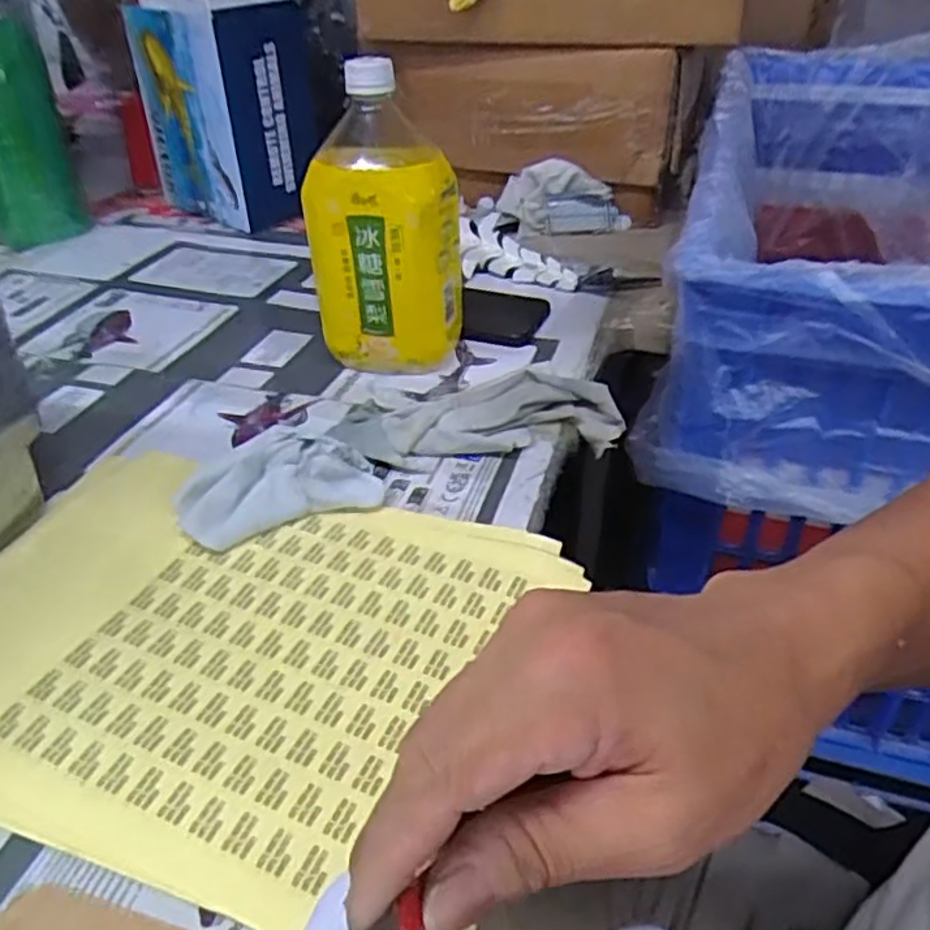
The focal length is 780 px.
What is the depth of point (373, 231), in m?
0.497
